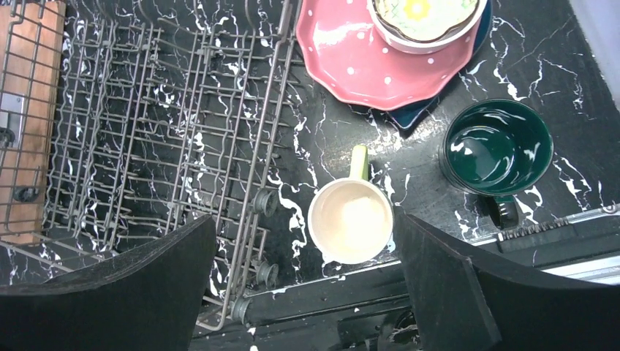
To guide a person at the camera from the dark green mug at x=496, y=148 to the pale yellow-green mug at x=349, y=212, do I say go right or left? Left.
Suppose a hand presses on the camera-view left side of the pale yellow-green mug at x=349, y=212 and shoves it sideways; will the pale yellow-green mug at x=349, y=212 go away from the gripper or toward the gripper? Away from the gripper.
